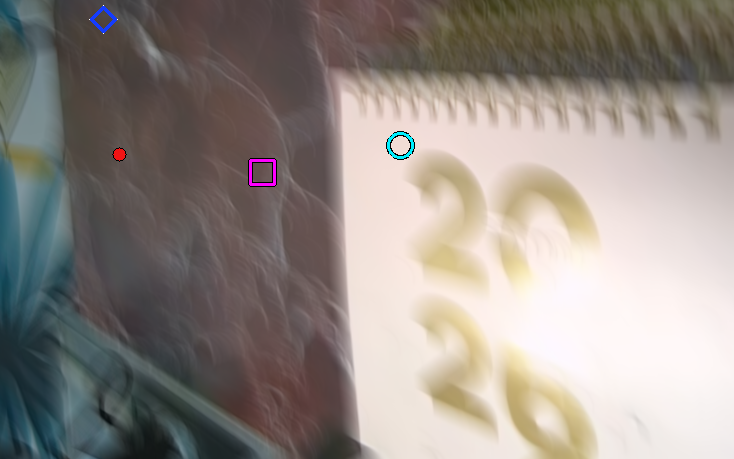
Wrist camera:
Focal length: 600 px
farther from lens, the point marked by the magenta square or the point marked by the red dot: the point marked by the red dot
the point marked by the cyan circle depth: 21 cm
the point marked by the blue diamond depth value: 58 cm
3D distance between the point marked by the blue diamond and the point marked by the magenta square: 26 cm
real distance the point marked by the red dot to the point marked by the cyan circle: 44 cm
